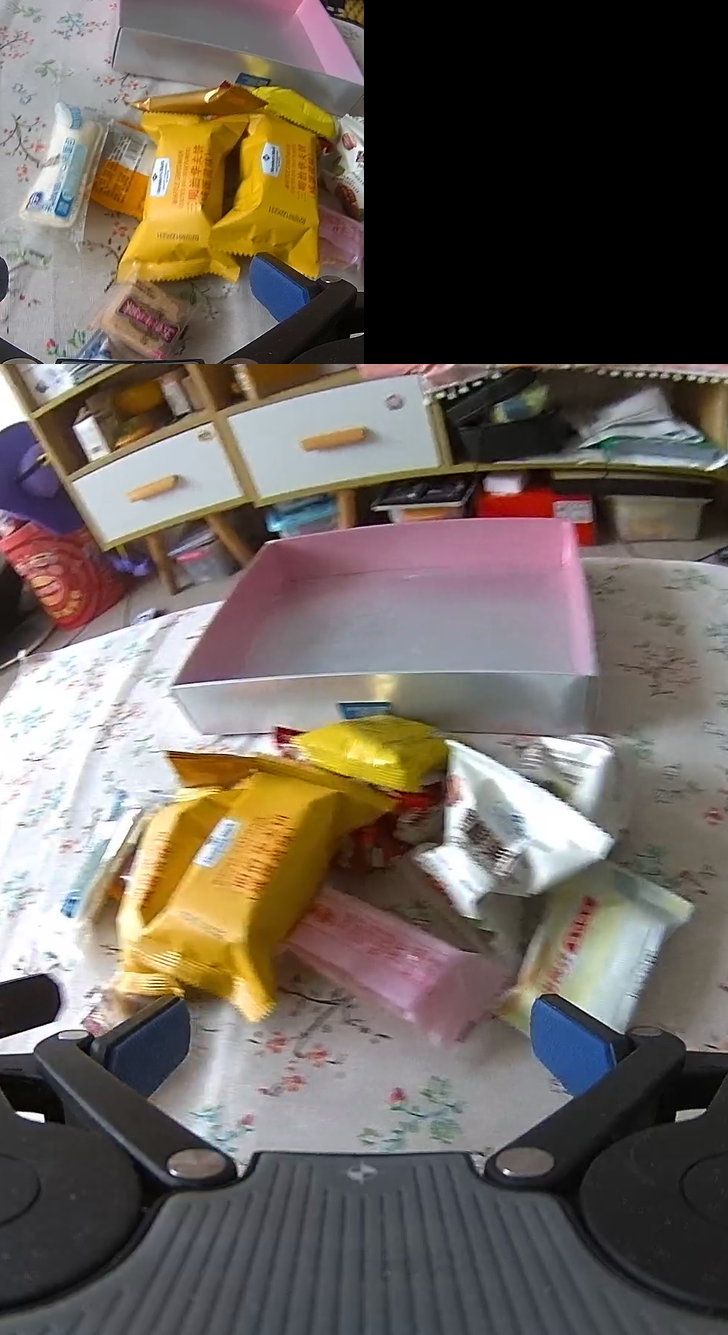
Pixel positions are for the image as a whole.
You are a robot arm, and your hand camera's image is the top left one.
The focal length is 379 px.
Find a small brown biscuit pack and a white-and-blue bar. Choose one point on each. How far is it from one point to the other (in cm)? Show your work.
Small brown biscuit pack: at (147, 318), depth ~ 19.6 cm
White-and-blue bar: at (63, 181), depth ~ 22.7 cm
Offset across the image ~ 8.9 cm
Depth offset = 22.7 - 19.6 = 3.1 cm
Total distance = sqrt(offset across the image**2 + depth offset**2) = sqrt(8.9**2 + 3.1**2) = 9.4 cm
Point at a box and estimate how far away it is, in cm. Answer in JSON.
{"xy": [232, 70], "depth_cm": 31.2}
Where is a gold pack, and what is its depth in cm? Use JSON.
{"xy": [202, 100], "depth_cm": 23.3}
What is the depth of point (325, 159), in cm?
27.2
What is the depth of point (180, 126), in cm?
24.1
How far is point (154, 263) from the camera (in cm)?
22.2
